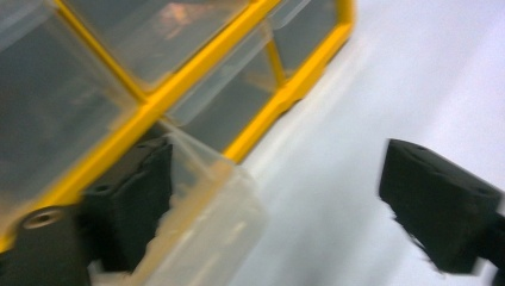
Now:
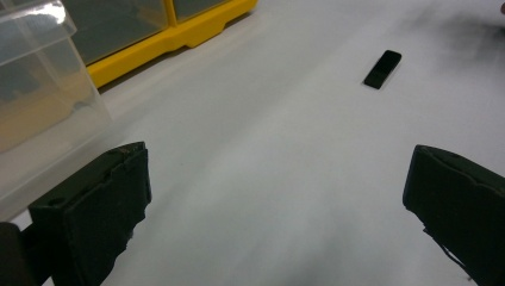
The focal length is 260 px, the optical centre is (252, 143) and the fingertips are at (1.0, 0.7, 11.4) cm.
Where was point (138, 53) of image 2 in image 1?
[261, 123]
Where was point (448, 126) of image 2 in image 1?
out of view
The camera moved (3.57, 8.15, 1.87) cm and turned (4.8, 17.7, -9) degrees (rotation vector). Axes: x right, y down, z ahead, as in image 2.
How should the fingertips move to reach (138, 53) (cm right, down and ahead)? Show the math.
Match in image 1: (261, 123)
Lens distortion: small
With the camera's turn undone = (261, 123) rotated by (-4.8, -17.7, 9) degrees = (181, 140)
Disparity in y = 140 - 53 = 87 px
Pixels from centre = 140 - 143 = -3 px
Depth = (focal length * move down - pixels from centre * move ahead) / disparity = (260 * 8.15 - (-3) * 1.87) / 87 = (2119 - (-5.61)) / 87 = 2124.61 / 87 = 24.4 cm
Right of the camera = (x - centre x) * depth / focal length = (138 - 252) * 24.4 / 260 = -10.7 cm
Down from the camera = (y - centre y) * depth / focal length = (53 - 143) * 24.4 / 260 = -8.4 cm
Offset = (right, down, depth) - fingertips = (-10.7, -8.4, 24.4) - (1.0, 0.7, 11.4) = (-11.7, -9.1, 13.0) cm
Between the fingers? no
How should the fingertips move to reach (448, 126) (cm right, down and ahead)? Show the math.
Match in image 1: out of view, so can't triangulate
Depth by eye: about 21.4 cm
Right of the camera: about 16.3 cm
Down from the camera: about -1.4 cm
Offset = (right, down, depth) - fingertips = (16.3, -1.4, 21.4) - (1.0, 0.7, 11.4) = (15.3, -2.1, 10.0) cm
Between the fingers? no
